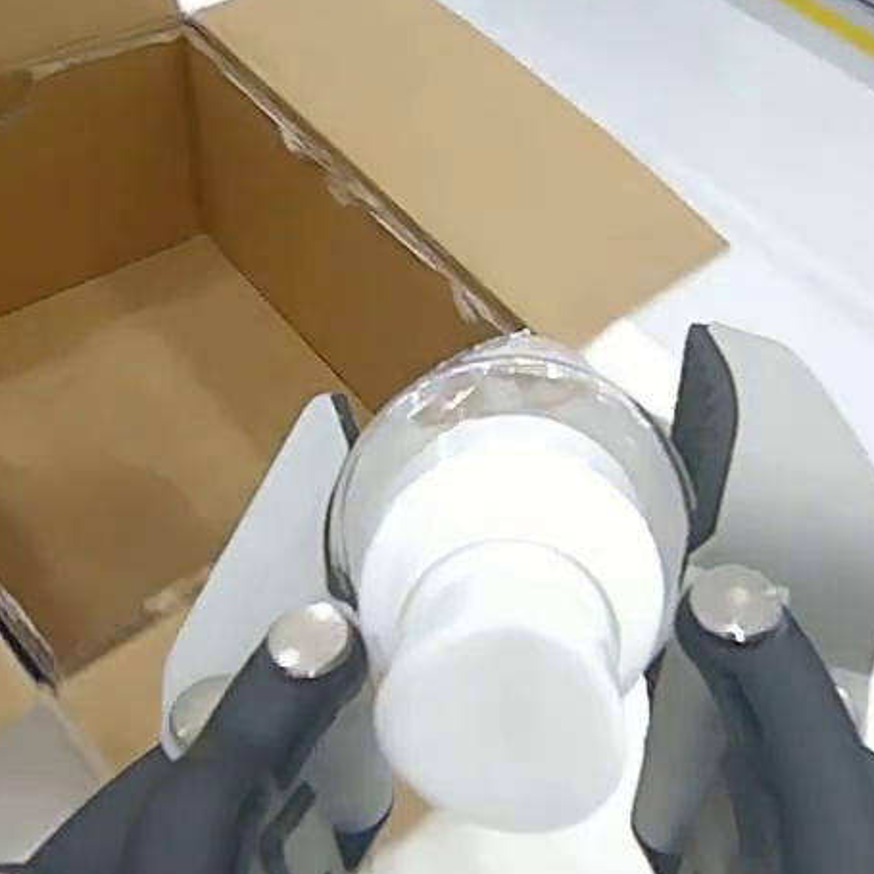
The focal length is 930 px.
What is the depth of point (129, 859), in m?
0.071
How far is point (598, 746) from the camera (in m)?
0.076
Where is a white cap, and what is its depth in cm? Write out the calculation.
Position in the image: (511, 571)
Opposite edges: (453, 816), (555, 443)
Size in pixels = √((555 - 453)² + (816 - 443)²) = 387 px
Actual size ≈ 3.4 cm
Distance from the camera = focal length · actual size / size in pixels = 930 · 3.4 / 387 = 8.2 cm
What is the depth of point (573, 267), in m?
0.440
